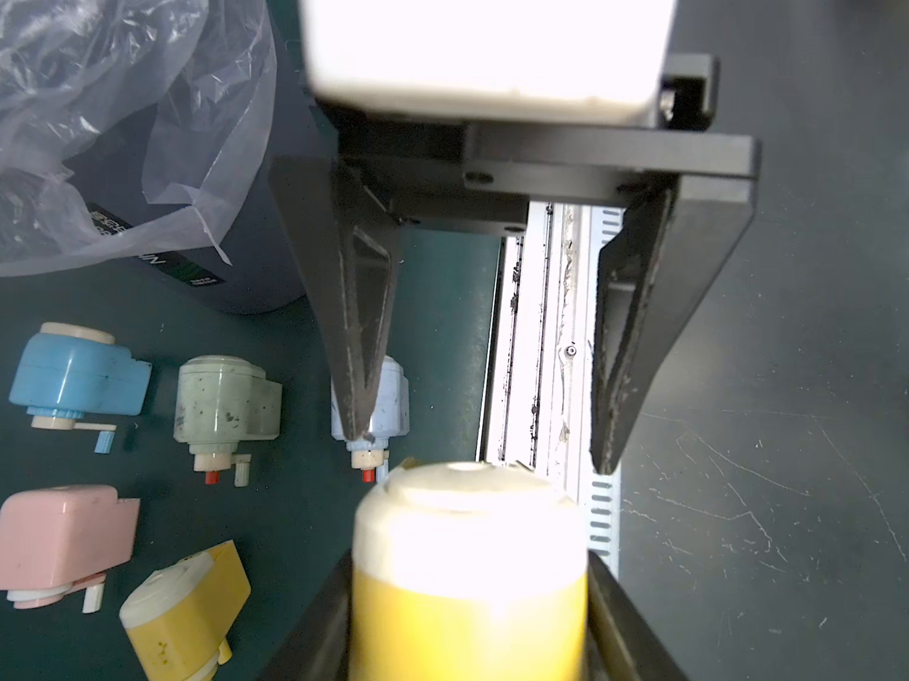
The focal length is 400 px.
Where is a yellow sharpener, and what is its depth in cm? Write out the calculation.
Position in the image: (179, 613)
Endpoints: (170, 566), (216, 671)
Size in the image = sqrt((216 - 170)**2 + (671 - 566)**2) = 115 px
Physical size ~ 7.9 cm
Distance from the camera = focal length * physical size / size in the image = 400 * 7.9 / 115 = 27.5 cm
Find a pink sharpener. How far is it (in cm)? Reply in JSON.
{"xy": [63, 536], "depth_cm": 29.8}
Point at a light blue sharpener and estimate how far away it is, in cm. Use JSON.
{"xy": [79, 374], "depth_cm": 32.7}
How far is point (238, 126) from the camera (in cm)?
21.6
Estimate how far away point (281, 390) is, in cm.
38.7
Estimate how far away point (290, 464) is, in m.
0.380
